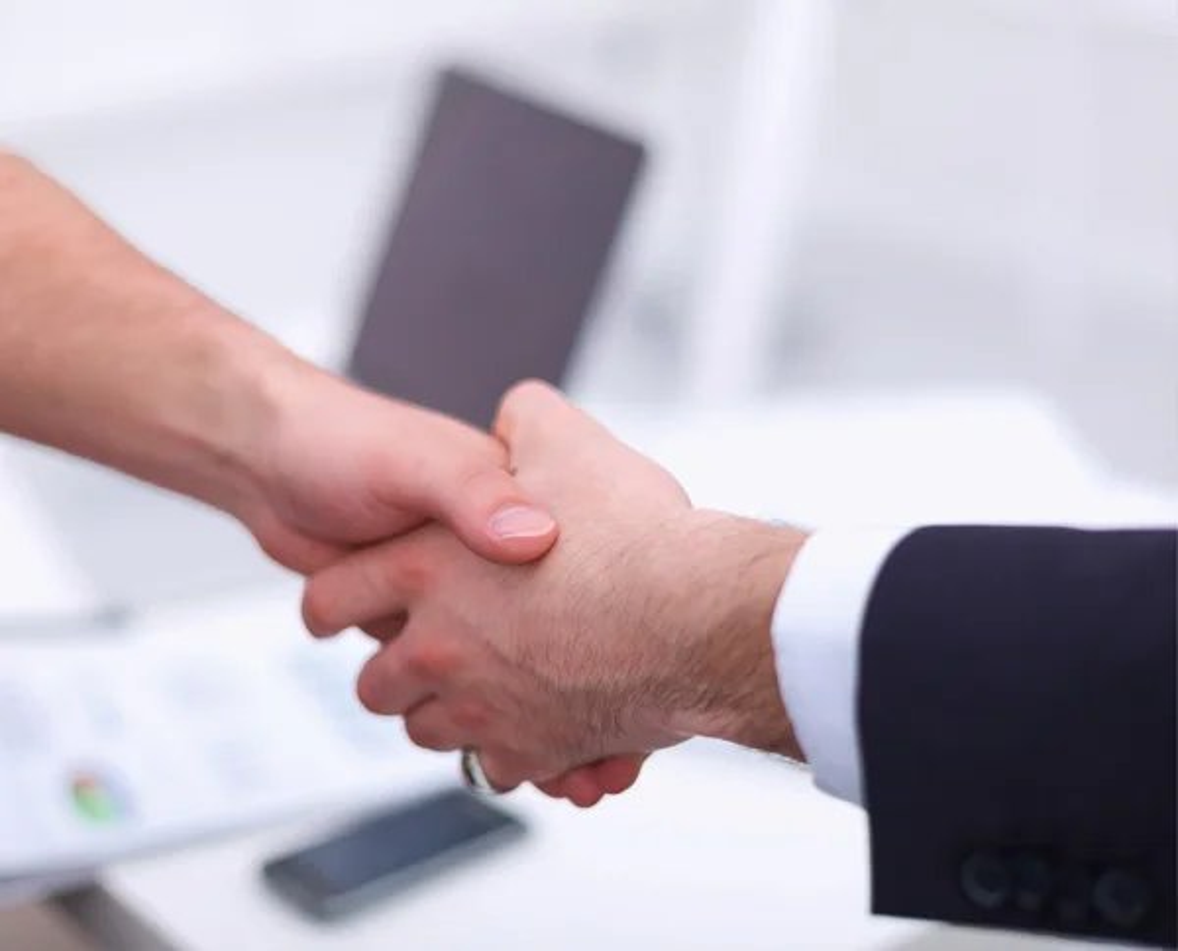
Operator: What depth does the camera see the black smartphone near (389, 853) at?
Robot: 55.2 inches
